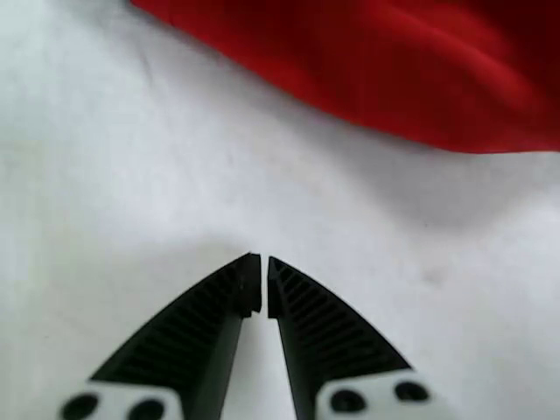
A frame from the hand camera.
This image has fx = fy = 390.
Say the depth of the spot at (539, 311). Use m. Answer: 0.132 m
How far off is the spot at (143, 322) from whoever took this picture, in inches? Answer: 5.5 in
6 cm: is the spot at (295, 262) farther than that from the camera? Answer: yes
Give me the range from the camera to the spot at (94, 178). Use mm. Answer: 150 mm
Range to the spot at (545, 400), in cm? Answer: 12.8 cm
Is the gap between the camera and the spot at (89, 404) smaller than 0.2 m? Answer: yes
